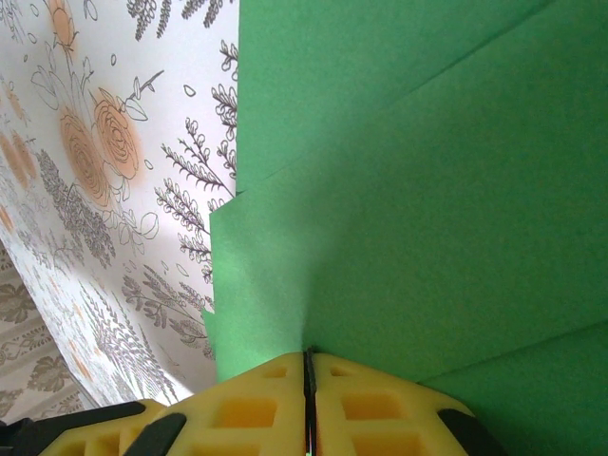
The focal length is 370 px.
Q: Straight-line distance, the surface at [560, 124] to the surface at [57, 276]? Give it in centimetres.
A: I get 36.8 centimetres.
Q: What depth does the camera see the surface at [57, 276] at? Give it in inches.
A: Roughly 12.4 inches from the viewpoint.
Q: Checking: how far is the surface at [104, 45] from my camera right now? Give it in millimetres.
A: Around 103 millimetres.
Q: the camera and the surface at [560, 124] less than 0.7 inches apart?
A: No
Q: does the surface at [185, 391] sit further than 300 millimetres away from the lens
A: No
